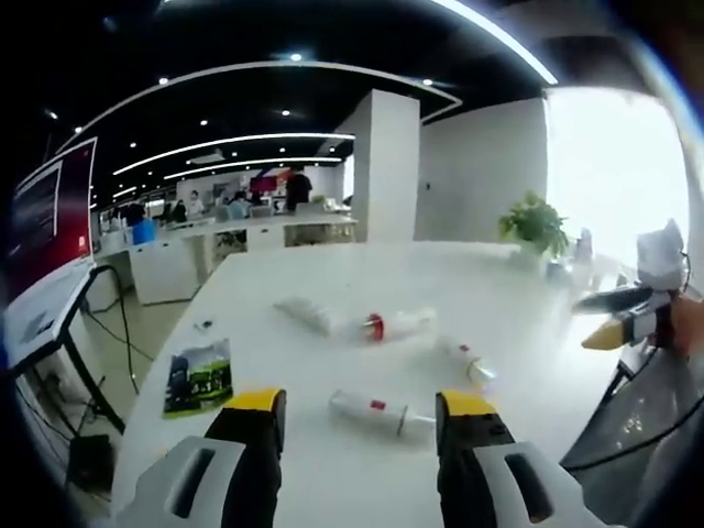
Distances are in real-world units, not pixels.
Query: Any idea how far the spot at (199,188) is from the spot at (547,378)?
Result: ~671 centimeters
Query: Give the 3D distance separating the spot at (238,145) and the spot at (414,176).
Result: ~446 centimeters
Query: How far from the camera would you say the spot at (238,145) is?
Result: ~425 centimeters
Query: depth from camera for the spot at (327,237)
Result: ~339 centimeters
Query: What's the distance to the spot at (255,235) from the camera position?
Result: ~215 centimeters
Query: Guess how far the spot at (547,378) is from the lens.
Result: ~27 centimeters
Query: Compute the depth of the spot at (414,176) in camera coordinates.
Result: ~269 centimeters
